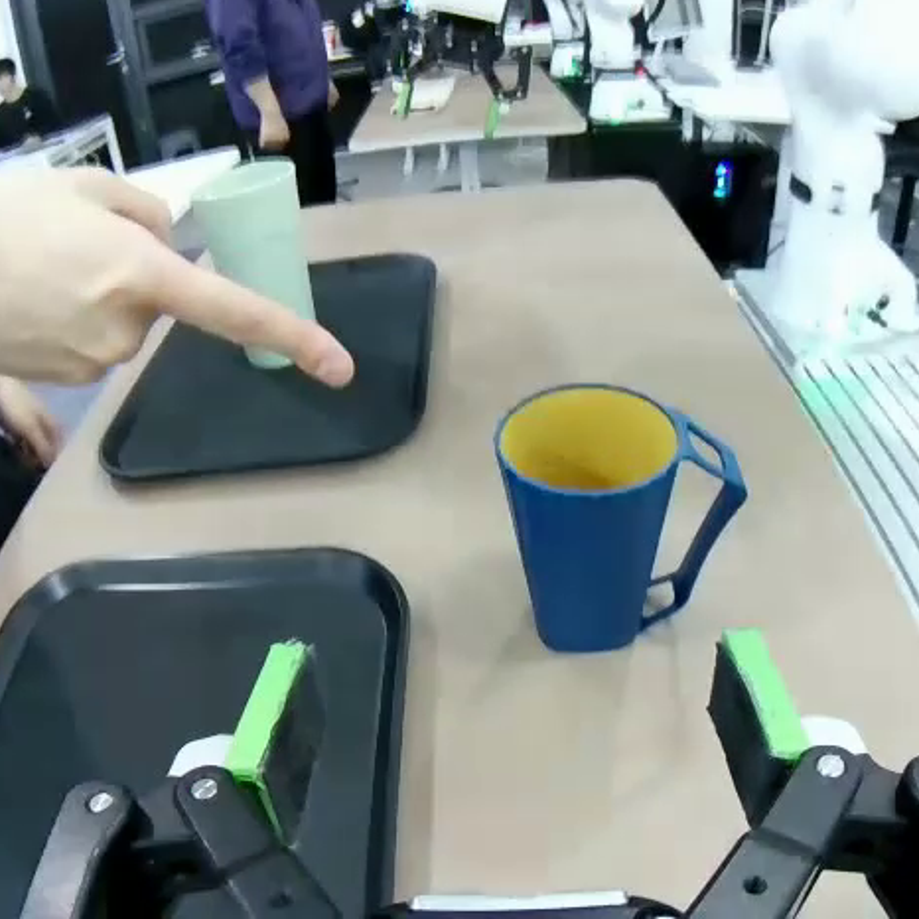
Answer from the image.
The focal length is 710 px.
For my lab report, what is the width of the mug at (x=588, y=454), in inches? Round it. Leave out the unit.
4
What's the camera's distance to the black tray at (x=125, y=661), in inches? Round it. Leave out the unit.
14
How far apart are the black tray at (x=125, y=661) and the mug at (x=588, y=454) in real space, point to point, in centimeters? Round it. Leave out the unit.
28
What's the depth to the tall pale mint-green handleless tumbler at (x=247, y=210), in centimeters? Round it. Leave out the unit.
49
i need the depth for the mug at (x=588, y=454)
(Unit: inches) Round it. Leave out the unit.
13
